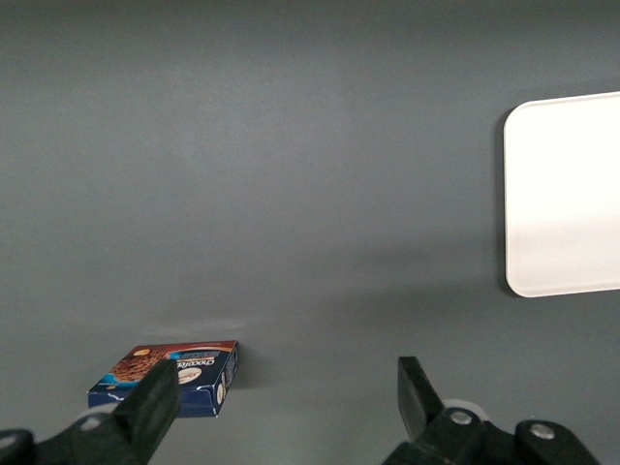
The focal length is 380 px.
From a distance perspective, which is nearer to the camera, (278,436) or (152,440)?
(152,440)

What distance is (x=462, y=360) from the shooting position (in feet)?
1.704

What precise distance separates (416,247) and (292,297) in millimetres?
174

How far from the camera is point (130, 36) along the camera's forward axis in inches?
16.83

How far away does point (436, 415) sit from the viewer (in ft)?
0.352

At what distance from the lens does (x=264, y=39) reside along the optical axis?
0.426m

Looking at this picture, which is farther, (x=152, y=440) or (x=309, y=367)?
(x=309, y=367)

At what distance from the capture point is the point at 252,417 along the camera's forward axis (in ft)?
1.757

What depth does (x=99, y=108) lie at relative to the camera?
17.31 inches

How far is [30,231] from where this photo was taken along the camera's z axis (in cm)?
47.7

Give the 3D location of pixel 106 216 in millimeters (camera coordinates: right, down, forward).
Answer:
(-258, -26, 467)

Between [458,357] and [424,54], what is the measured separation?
1.297 ft

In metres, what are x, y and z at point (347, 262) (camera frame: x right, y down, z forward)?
(0.045, 0.032, 0.486)

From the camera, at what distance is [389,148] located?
0.453 m

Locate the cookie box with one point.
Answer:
(183, 373)

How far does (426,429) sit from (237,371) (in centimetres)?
46.3

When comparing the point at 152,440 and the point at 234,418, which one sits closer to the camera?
the point at 152,440
